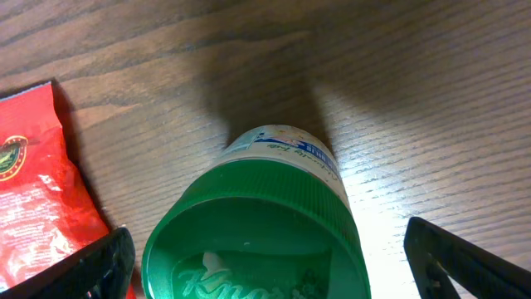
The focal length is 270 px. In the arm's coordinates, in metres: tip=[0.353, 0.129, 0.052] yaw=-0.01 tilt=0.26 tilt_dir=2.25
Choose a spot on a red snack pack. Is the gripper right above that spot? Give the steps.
Red snack pack: pixel (52, 223)
Spot straight below the gripper: (262, 247)
Error right in the picture ≈ -0.128 m
Error up in the picture ≈ -0.022 m (measured in the arm's xy plane; from this camera angle, the point appears above the landing spot)
Picture right, in the arm's axes = (cos(yaw), sin(yaw)) = (cos(-0.01), sin(-0.01)) = (1.000, -0.010)
Picture up, in the arm's axes = (-sin(yaw), cos(yaw)) = (0.010, 1.000)
Move = error right × picture right + error up × picture up = -0.128 × (1.000, -0.010) + (-0.022) × (0.010, 1.000) = (-0.128, -0.021) m
New position = tip + move = (0.353, 0.129) + (-0.128, -0.021) = (0.225, 0.108) m
Distance to move = √((-0.128)² + (-0.021)²) = 0.130 m
Lined up (within 0.02 m)? 0.130 ≥ 0.02, so no
